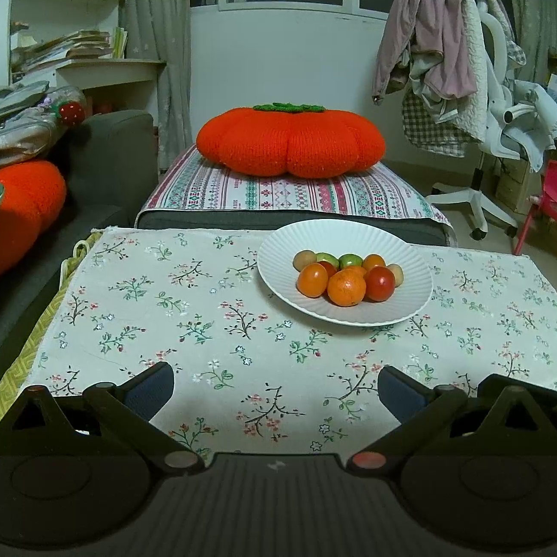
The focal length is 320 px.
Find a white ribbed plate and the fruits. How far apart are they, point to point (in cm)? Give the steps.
White ribbed plate: pixel (380, 247), depth ≈ 43.1 cm
Fruits: pixel (346, 279), depth ≈ 33.8 cm
Offset across the image ≈ 8.6 cm
Depth offset = 43.1 - 33.8 = 9.3 cm
Straight-line distance = sqrt(offset across the image^2 + depth offset^2) = sqrt(8.6^2 + 9.3^2) = 12.7 cm
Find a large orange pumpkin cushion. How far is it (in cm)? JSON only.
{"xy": [291, 140], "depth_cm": 48.0}
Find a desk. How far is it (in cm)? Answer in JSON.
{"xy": [208, 309], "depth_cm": 36.1}
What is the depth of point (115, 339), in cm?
31.3
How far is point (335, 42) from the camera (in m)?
1.45
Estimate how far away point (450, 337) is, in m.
0.34
